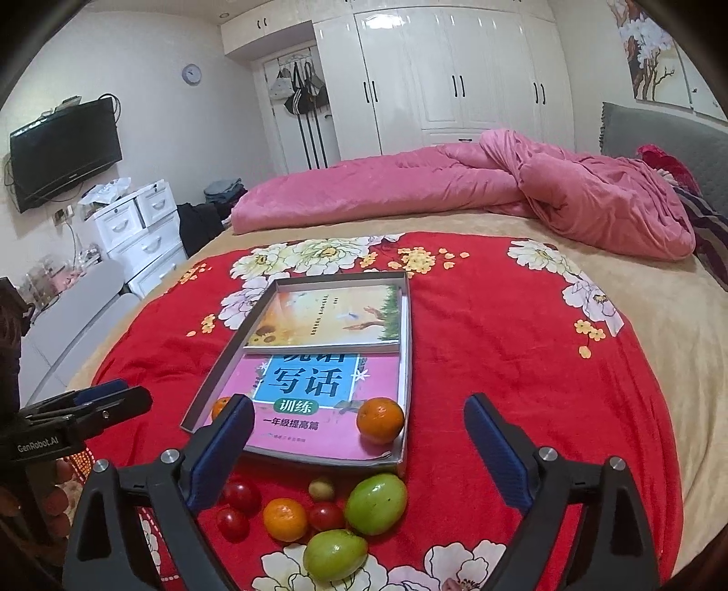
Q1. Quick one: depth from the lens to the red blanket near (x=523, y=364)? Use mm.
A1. Approx. 267 mm.

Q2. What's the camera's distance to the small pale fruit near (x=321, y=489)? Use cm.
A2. Approx. 20 cm.

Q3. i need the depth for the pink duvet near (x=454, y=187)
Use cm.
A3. Approx. 67 cm.

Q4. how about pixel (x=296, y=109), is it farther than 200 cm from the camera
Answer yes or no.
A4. Yes.

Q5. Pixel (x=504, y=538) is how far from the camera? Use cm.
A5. Approx. 14 cm.

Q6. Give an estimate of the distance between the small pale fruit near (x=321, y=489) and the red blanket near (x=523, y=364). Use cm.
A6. Approx. 24 cm.

